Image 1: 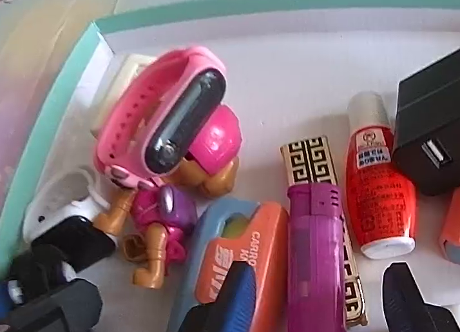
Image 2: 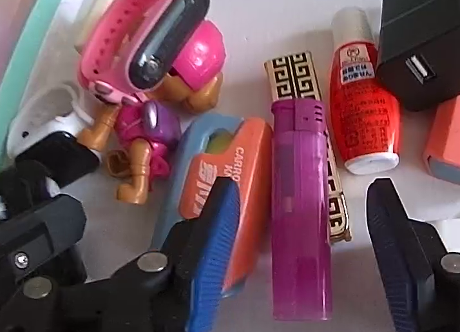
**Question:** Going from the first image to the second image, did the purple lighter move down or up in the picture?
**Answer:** Up

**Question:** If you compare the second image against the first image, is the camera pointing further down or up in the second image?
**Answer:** Down

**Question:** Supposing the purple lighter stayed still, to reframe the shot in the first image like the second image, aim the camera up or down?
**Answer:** Down

